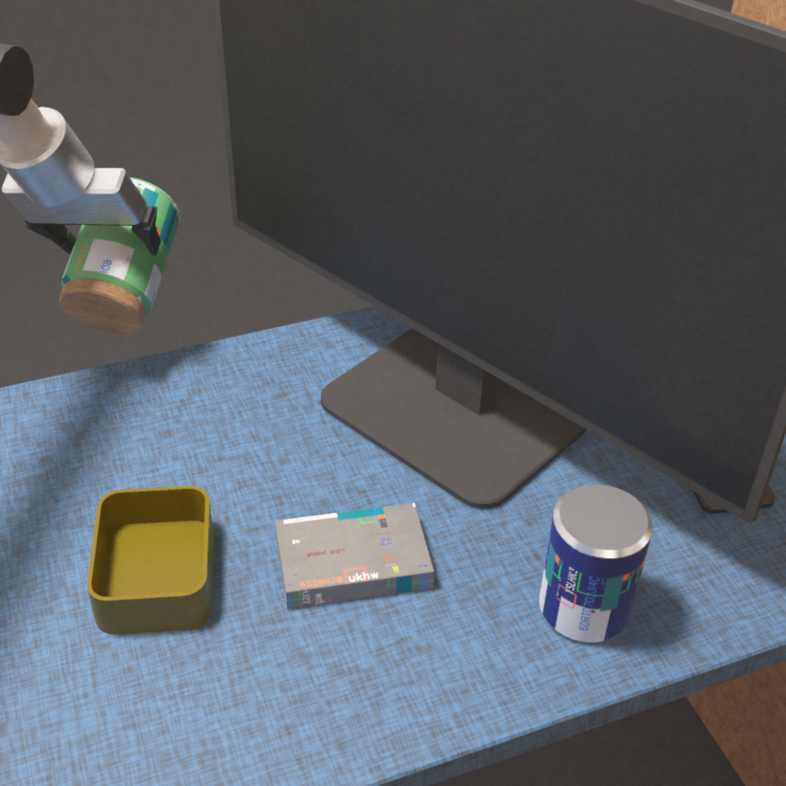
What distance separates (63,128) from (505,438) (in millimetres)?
474

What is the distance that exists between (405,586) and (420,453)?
0.154 metres

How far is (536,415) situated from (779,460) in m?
0.228

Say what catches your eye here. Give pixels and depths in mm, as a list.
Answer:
- can (594, 562): 833 mm
- tray (152, 560): 950 mm

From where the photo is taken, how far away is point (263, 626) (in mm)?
906

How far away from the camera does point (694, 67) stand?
2.397ft

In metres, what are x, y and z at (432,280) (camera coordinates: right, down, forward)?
(0.035, -0.100, 1.014)

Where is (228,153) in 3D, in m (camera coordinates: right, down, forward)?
(-0.165, -0.239, 1.138)

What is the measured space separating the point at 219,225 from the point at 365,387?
57.01 inches

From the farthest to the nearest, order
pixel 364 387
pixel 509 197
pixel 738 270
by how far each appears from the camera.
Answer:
pixel 364 387, pixel 509 197, pixel 738 270

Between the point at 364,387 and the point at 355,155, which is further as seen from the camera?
the point at 364,387

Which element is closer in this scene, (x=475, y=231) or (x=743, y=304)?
(x=743, y=304)

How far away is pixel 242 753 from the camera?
32.34 inches

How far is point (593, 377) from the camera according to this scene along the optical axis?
36.77 inches

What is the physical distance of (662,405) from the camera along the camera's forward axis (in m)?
0.895

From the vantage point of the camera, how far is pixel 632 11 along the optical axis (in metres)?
0.742

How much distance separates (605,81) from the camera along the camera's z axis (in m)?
0.783

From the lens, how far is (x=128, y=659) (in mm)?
880
